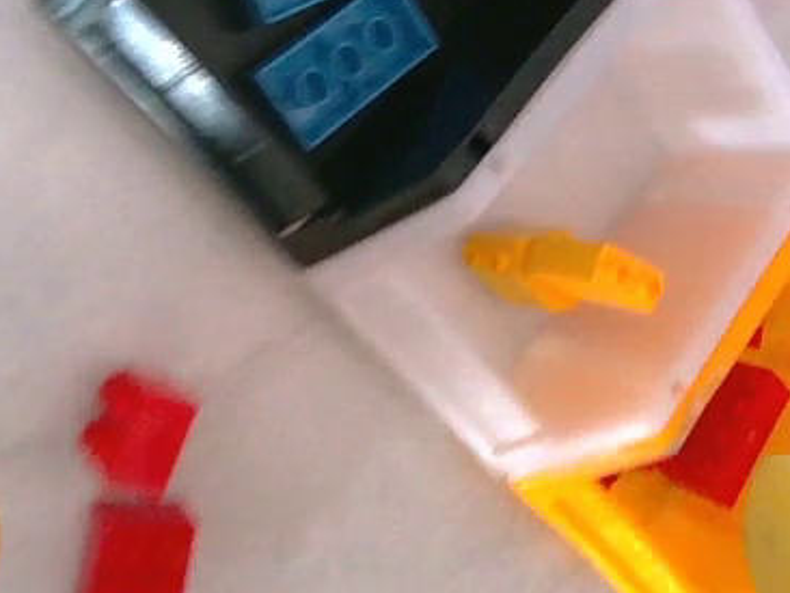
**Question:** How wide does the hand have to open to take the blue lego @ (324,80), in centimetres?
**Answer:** Approximately 3.1 centimetres.

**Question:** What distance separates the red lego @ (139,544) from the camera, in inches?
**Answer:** Approximately 10.7 inches.

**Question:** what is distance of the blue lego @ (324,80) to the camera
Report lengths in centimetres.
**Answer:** Approximately 29.0 centimetres.

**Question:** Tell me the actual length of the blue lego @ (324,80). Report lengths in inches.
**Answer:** Approximately 2.5 inches.

